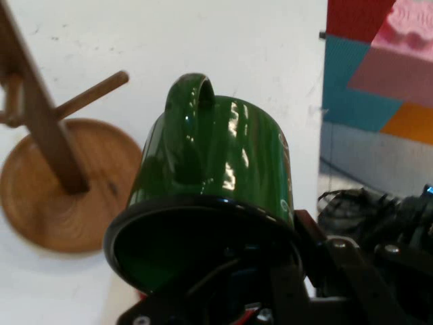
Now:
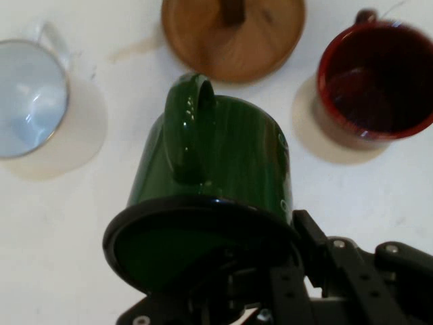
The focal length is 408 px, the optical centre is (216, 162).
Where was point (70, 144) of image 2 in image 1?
out of view
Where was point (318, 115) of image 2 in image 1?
hidden
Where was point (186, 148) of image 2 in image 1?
moved
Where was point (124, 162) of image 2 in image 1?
out of view
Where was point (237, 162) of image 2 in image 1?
moved
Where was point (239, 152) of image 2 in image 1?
moved
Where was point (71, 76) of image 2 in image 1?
out of view
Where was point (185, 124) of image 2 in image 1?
moved
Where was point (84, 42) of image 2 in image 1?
out of view
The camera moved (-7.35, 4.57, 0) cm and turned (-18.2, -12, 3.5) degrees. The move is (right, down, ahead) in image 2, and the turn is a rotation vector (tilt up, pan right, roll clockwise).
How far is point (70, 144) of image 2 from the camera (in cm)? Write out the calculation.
In image 1: out of view, so can't triangulate
Depth by eye ≈ 41.5 cm
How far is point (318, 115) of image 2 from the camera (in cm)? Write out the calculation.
In image 1: hidden, so can't triangulate
Depth by eye ≈ 41.5 cm
